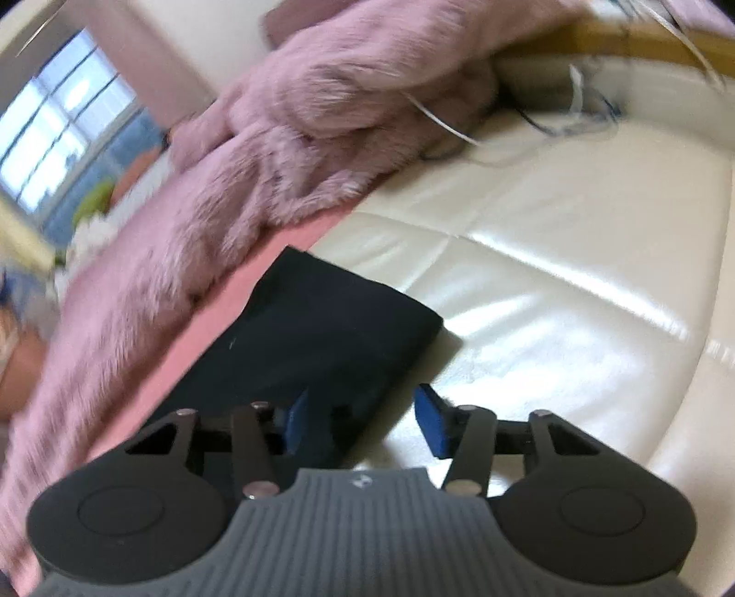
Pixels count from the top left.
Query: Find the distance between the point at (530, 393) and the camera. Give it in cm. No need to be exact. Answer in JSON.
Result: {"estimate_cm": 15}
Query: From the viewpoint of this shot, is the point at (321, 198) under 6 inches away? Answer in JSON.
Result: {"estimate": false}
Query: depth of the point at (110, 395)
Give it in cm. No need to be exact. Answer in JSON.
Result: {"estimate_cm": 33}
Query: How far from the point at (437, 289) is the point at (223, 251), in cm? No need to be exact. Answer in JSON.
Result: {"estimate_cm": 26}
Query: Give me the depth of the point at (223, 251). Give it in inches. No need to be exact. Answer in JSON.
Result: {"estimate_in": 14}
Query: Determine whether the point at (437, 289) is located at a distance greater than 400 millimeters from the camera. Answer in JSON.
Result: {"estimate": false}
